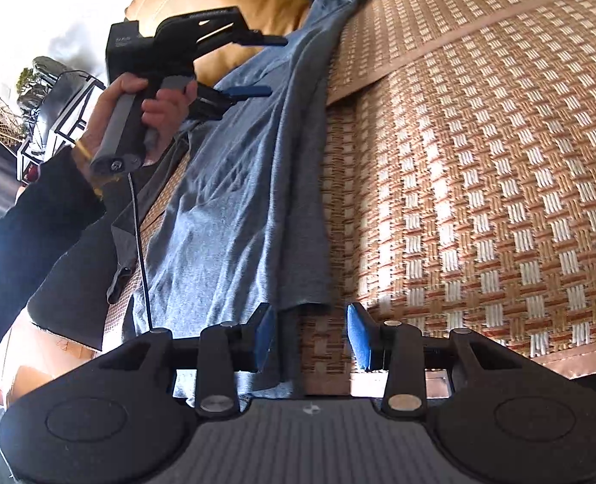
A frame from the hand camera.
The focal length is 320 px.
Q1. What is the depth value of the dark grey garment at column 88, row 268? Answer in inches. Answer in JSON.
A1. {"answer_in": 23.9}

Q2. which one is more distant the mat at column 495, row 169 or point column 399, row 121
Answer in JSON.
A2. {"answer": "point column 399, row 121"}

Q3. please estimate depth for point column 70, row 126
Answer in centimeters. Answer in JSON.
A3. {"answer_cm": 88.8}

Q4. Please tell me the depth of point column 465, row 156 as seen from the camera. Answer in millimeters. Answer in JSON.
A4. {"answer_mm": 166}

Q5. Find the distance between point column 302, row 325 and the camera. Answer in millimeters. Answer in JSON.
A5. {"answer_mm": 212}

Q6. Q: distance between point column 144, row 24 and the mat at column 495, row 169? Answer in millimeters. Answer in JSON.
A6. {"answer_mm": 923}

